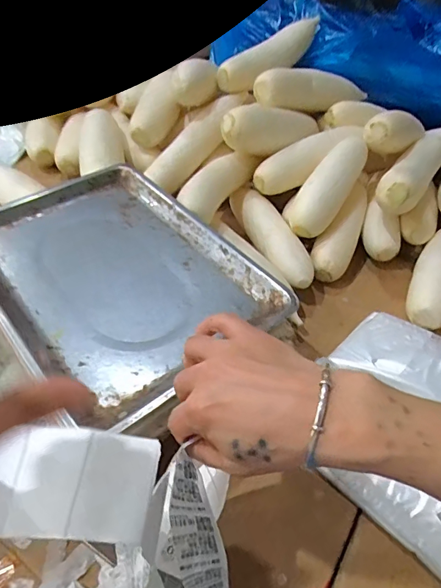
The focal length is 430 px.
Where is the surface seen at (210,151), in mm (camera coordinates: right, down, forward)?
(-17, -237, 714)

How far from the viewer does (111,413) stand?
1.163ft

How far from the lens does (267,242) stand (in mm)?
594

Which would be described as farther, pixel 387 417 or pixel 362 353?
pixel 362 353

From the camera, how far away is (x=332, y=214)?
586 millimetres

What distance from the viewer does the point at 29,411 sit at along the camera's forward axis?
6.77 inches

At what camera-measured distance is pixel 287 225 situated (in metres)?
0.604

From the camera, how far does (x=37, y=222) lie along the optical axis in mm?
519

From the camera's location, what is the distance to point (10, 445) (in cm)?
26.5

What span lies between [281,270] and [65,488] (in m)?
0.391

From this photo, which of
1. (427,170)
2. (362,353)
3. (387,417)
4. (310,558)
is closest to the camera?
(387,417)

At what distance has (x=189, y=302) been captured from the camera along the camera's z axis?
45.0 centimetres

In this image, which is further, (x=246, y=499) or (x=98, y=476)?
(x=246, y=499)

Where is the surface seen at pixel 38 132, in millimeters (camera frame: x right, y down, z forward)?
(-333, -296, 784)

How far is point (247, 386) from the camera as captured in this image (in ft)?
0.769

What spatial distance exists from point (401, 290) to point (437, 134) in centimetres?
28.2

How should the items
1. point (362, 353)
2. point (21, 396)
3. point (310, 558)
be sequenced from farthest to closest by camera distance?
1. point (362, 353)
2. point (310, 558)
3. point (21, 396)

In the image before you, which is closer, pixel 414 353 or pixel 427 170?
pixel 414 353

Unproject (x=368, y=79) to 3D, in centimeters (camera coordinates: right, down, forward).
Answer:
(27.7, -40.2, 80.4)

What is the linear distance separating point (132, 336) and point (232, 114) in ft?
1.235

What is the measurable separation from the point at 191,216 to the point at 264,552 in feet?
1.189

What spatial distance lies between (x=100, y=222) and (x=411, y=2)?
917 millimetres

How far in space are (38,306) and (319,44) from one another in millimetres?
666
